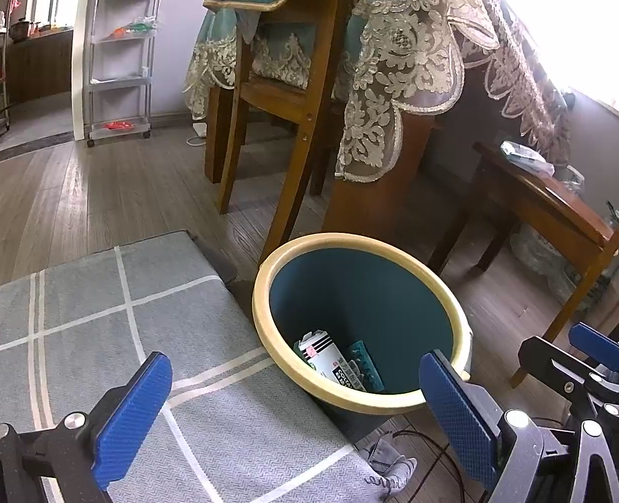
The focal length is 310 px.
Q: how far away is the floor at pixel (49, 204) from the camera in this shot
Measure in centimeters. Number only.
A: 76.7
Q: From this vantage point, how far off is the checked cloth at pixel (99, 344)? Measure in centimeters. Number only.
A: 24.8
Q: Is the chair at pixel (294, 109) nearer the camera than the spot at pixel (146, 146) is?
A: yes
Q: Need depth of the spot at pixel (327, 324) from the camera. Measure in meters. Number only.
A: 0.501
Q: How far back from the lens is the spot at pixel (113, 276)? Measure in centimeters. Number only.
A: 32.2
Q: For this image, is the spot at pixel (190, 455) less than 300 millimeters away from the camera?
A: yes
